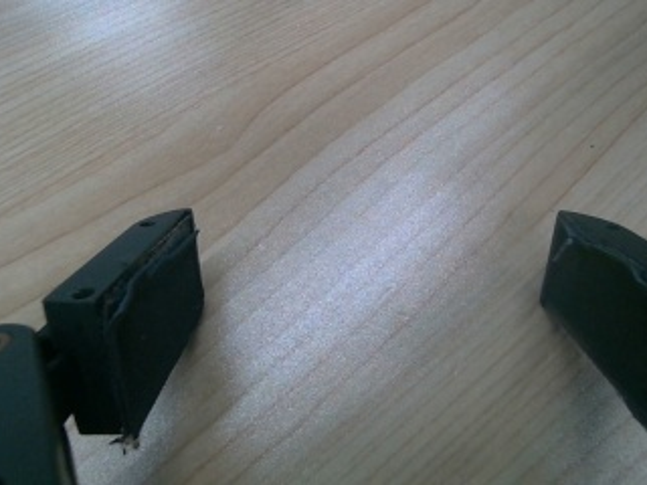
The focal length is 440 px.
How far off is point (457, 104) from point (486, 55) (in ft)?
0.08

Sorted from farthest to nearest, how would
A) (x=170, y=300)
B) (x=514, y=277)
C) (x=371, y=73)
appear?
(x=371, y=73)
(x=514, y=277)
(x=170, y=300)

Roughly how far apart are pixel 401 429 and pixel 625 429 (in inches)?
1.92

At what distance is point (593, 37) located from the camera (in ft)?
0.46

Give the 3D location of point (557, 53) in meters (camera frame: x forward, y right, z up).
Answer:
(0.136, 0.075, 0.061)

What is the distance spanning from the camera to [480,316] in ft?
0.33

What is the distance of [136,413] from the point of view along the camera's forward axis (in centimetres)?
6.2

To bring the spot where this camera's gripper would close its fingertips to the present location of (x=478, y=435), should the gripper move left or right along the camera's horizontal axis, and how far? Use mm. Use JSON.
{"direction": "right", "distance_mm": 17}

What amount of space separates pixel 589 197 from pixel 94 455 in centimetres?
13.2

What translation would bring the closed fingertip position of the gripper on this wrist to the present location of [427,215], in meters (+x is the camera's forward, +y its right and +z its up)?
(0.001, 0.011, 0.014)

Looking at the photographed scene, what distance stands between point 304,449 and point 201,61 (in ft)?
0.37

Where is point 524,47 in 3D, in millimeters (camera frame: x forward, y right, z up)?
(138, 65, 63)

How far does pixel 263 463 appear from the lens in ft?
0.29

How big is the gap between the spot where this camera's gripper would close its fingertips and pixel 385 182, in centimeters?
2.3

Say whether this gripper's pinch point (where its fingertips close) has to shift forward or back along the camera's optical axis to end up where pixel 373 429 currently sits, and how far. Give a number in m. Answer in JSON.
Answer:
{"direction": "back", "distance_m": 0.020}

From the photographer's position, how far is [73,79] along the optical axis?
0.13 metres

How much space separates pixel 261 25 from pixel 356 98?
0.140 feet

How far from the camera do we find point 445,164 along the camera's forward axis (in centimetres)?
11.9

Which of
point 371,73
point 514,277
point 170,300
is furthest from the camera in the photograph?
point 371,73

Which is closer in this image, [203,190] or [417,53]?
[203,190]

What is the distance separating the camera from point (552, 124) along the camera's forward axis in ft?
0.41

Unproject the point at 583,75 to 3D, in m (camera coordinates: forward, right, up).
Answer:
(0.133, 0.082, 0.052)

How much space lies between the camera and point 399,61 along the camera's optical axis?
0.14m

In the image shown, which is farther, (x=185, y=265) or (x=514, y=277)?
(x=514, y=277)

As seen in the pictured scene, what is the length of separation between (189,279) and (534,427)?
7.8cm

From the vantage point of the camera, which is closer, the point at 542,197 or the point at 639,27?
the point at 542,197

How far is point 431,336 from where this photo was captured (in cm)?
10.0
